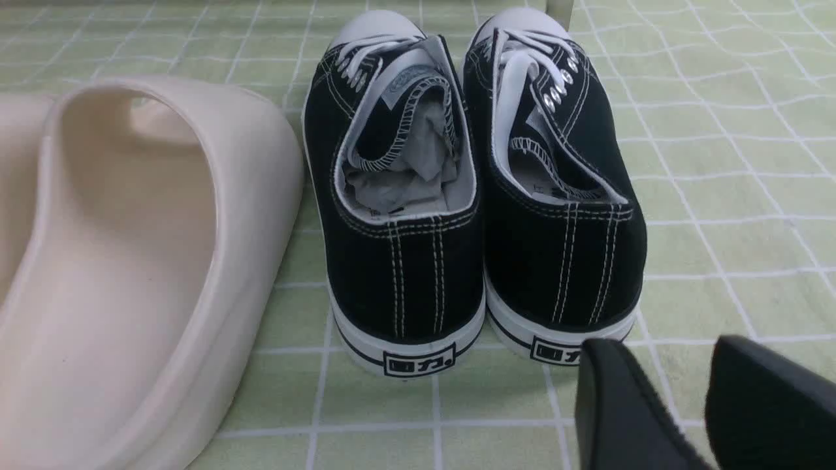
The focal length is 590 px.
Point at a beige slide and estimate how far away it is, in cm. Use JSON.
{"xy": [170, 165], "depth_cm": 33.2}
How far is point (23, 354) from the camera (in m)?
0.257
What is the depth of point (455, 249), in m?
0.213
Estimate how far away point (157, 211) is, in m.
0.319
